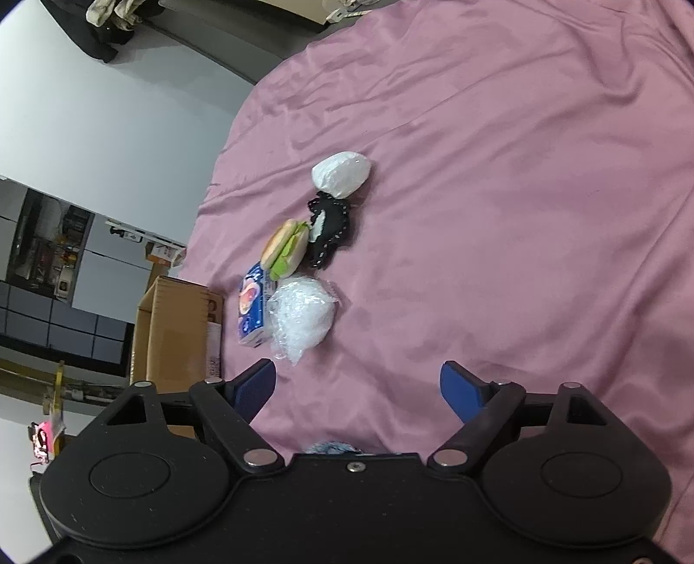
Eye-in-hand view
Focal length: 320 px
- the point at (418, 445) distance from lens: 16.6 cm
- greater camera distance (the point at (231, 146), the point at (380, 460)): the point at (231, 146)
- the point at (231, 146)–the point at (139, 280) distance: 232.1 cm
- the point at (485, 355) depth from viewpoint: 16.3 cm
- the point at (485, 117) distance to camera: 19.5 cm
- camera range to the point at (139, 280): 226.2 cm
- camera-to-point at (186, 303) distance: 36.6 cm
